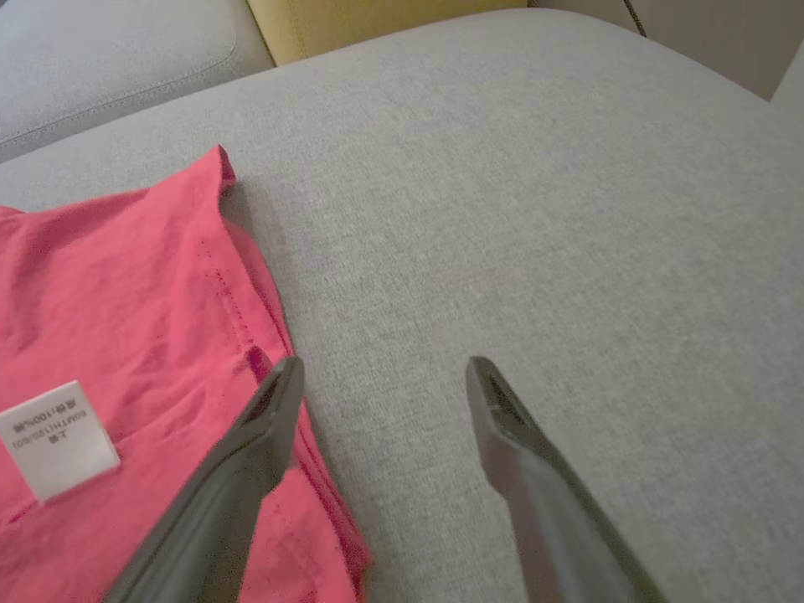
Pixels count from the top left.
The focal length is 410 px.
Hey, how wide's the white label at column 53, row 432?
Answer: Around 2.9 centimetres.
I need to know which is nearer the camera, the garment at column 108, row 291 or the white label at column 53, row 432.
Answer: The white label.
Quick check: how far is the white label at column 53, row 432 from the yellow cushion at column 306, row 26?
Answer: Around 48.4 centimetres.
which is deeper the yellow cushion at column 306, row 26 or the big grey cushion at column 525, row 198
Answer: The yellow cushion.
